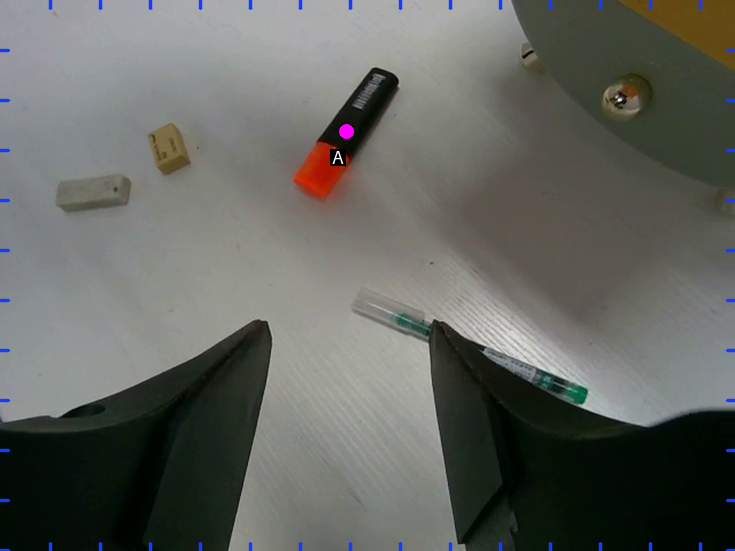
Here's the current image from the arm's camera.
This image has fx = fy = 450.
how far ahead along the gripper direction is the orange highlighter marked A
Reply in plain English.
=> The along-axis distance from the fingertips to the orange highlighter marked A works out to 19.0 cm.
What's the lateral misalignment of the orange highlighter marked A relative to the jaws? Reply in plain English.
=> Seen from the wrist camera, the orange highlighter marked A is offset from the fingertips by 1.0 cm to the left.
